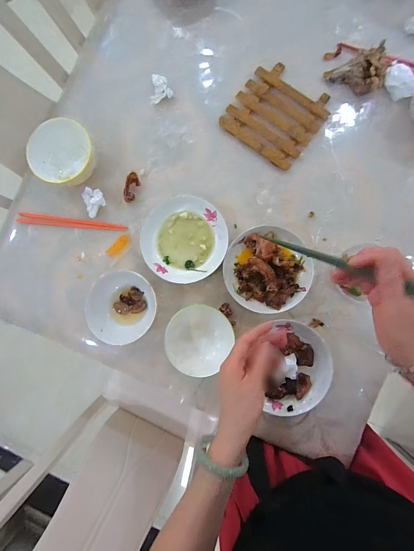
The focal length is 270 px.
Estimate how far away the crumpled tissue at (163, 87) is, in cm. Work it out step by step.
Edges: (157, 74), (157, 104)
Real span ≈ 6.6 cm
Span in pixels = 104 − 74 = 30 px
Depth = focal length × real span ÷ span in pixels = 270 × 6.6 ÷ 30 = 59.4 cm
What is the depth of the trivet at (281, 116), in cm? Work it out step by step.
Edges: (284, 64), (231, 135)
Real span ≈ 18.0 cm
Span in pixels = √((284 − 231)² + (135 − 64)²) = 89 px
Depth = focal length × real span ÷ span in pixels = 270 × 18.0 ÷ 89 = 54.6 cm
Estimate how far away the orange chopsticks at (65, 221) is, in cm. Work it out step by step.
Edges: (18, 217), (127, 230)
Real span ≈ 23.3 cm
Span in pixels = √((127 − 18)² + (230 − 217)²) = 110 px
Depth = focal length × real span ÷ span in pixels = 270 × 23.3 ÷ 110 = 57.2 cm
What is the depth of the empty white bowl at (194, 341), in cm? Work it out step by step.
Edges: (199, 304), (199, 378)
Real span ≈ 13.9 cm
Span in pixels = 378 − 304 = 74 px
Depth = focal length × real span ÷ span in pixels = 270 × 13.9 ÷ 74 = 50.7 cm
